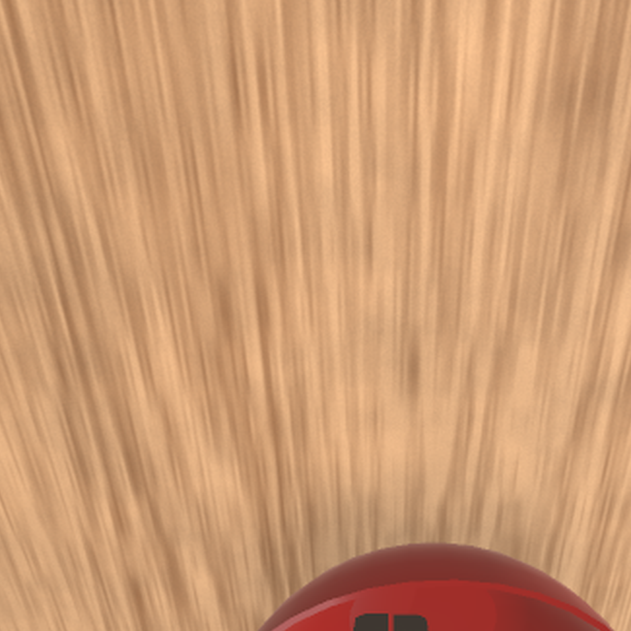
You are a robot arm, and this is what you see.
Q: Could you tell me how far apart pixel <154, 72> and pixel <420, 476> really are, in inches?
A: 7.0 in
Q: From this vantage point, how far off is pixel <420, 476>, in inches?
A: 10.5 in
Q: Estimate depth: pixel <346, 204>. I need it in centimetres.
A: 22.5 cm
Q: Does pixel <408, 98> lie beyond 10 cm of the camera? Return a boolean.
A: True
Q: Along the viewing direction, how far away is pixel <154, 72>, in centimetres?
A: 21.5 cm
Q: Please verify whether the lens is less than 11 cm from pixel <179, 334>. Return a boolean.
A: False
